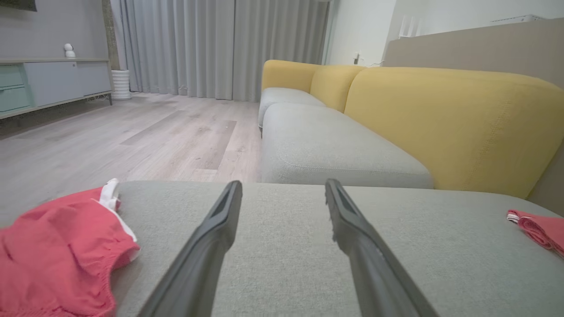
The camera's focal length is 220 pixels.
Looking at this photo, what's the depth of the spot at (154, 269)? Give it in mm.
It's roughly 242 millimetres from the lens.
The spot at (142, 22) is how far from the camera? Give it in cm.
It's about 313.8 centimetres away.
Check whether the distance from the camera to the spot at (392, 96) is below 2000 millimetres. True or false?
true
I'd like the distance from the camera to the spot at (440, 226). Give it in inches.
Roughly 14.2 inches from the viewpoint.
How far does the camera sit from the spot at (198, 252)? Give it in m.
0.066 metres.
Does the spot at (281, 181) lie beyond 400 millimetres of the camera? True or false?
true
